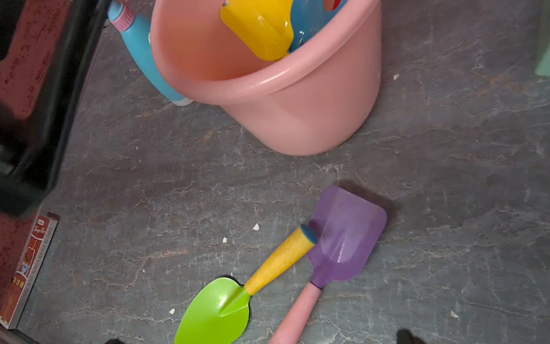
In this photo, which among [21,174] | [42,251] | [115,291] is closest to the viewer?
[21,174]

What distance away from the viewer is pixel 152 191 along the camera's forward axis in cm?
45.9

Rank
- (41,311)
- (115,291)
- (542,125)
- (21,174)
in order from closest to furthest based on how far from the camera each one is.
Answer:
(21,174), (542,125), (115,291), (41,311)

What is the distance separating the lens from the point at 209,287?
353mm

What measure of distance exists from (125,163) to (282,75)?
42.5 cm

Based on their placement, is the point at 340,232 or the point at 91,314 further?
the point at 91,314

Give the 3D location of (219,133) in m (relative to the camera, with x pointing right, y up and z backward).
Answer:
(-0.087, 0.055, -0.443)

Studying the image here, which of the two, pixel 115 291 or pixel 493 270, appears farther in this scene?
pixel 115 291

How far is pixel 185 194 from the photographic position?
1.405 feet

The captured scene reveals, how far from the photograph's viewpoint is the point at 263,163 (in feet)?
1.289

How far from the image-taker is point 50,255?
1.673 ft

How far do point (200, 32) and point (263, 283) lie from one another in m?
0.267

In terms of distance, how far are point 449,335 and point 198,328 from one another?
0.267 metres

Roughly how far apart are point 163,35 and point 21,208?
0.212m

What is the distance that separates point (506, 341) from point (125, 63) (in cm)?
72.7

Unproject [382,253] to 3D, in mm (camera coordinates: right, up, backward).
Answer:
(110, -80, -300)

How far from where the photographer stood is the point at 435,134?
1.054 ft

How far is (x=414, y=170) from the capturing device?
31.6cm

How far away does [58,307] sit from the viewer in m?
0.456

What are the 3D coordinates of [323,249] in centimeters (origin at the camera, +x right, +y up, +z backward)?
(5.3, -8.0, -31.6)

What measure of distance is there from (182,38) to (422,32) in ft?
0.928

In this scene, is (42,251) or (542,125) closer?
(542,125)

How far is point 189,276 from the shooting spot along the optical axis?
377 millimetres
